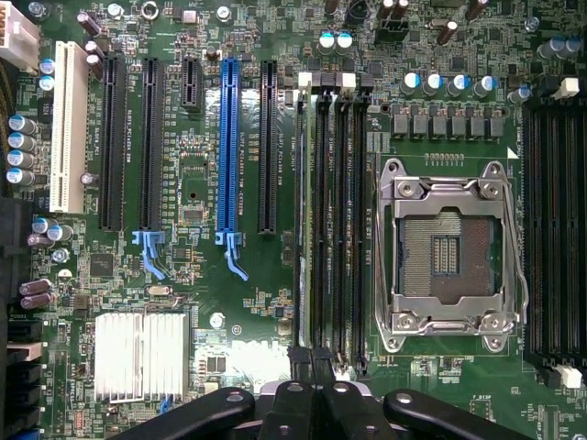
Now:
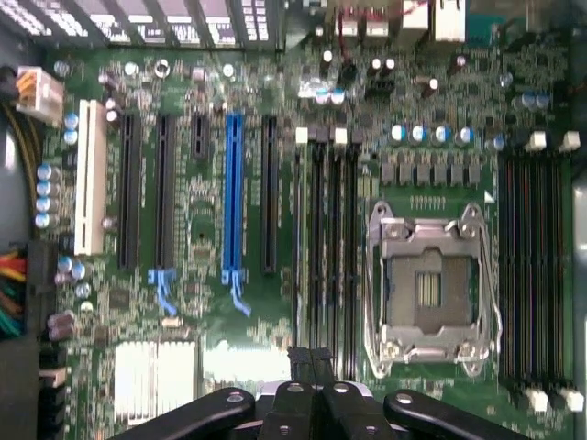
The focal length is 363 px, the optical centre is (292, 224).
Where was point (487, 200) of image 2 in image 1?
[510, 156]
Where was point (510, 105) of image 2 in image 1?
[536, 53]
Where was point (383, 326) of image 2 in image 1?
[396, 296]
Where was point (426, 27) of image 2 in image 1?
out of view
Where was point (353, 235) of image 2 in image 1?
[362, 194]
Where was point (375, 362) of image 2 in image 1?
[387, 335]
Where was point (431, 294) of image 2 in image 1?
[449, 260]
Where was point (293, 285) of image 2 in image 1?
[296, 249]
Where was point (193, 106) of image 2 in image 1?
[184, 52]
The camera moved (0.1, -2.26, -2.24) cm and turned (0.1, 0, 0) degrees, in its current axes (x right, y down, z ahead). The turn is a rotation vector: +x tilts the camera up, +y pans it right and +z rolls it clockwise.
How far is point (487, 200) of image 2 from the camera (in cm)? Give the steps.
Match in image 1: (510, 156)
Lens distortion: small
With the camera's turn undone = (510, 156) rotated by (-0.1, 0, 0) degrees = (510, 157)
Shift in y = 157 − 200 = -43 px
Pixels from centre = 157 − 224 = -67 px
Depth = (focal length × move down − pixels from centre × move ahead) ÷ shift = (363 × (-2.26) − (-67) × (-2.24)) ÷ (-43) = (-820.38 − 150.08) ÷ (-43) = -970.46 ÷ (-43) = 22.6 cm
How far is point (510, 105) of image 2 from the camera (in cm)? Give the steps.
Match in image 1: (536, 53)
Lens distortion: small
With the camera's turn undone = (536, 53) rotated by (-0.1, 0, 0) degrees = (536, 54)
Shift in y = 54 − 105 = -51 px
Pixels from centre = 54 − 224 = -170 px
Depth = (focal length × move down − pixels from centre × move ahead) ÷ shift = (363 × (-2.26) − (-170) × (-2.24)) ÷ (-51) = (-820.38 − 380.8) ÷ (-51) = -1201.18 ÷ (-51) = 23.6 cm
